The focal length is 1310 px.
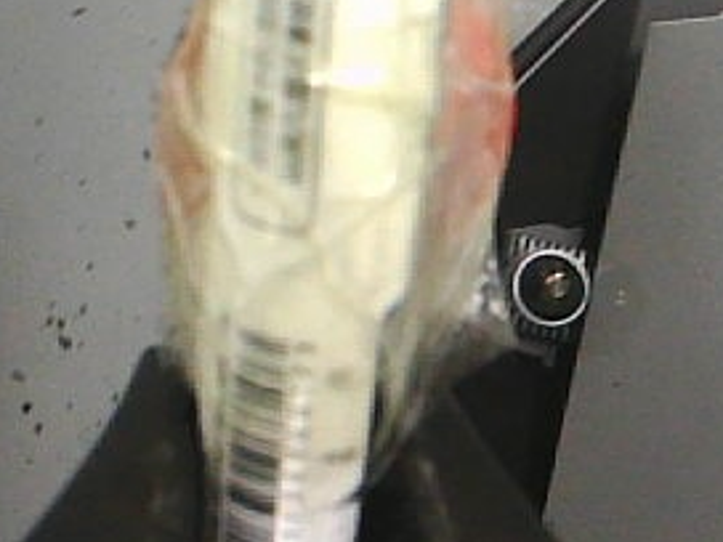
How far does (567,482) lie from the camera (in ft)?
2.666

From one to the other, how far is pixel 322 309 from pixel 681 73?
71.6 cm

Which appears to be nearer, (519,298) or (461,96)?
(461,96)

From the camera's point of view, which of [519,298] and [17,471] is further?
[17,471]

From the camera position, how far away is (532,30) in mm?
984

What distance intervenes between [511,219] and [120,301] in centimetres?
30.8

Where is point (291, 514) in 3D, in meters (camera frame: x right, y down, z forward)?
(-0.005, 0.018, 0.102)

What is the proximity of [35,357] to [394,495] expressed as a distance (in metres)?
0.930

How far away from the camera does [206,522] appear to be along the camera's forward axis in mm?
100

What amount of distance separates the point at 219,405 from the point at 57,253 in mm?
924

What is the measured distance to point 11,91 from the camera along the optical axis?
3.273 ft

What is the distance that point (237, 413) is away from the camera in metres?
0.098

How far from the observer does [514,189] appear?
89.4 centimetres

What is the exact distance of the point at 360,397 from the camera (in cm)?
9.7

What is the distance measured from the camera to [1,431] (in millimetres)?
987

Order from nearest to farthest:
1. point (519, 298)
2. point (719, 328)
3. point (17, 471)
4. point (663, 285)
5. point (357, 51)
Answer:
1. point (357, 51)
2. point (719, 328)
3. point (663, 285)
4. point (519, 298)
5. point (17, 471)

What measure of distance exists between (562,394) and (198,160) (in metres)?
0.791

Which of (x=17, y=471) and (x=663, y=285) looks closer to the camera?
(x=663, y=285)

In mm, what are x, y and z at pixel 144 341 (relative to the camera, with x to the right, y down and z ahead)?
(-163, 53, 996)

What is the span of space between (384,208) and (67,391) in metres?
0.933

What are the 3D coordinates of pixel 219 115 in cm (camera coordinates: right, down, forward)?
(-0.9, -1.0, 8.7)

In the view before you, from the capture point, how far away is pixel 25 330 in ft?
3.252

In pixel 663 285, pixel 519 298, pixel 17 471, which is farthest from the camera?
pixel 17 471
